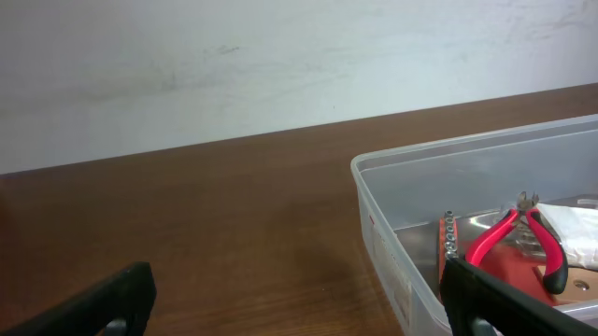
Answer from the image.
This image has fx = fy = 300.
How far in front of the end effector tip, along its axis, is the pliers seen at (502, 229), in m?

~0.155 metres

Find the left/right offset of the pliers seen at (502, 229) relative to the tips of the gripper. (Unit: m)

0.187 metres to the right

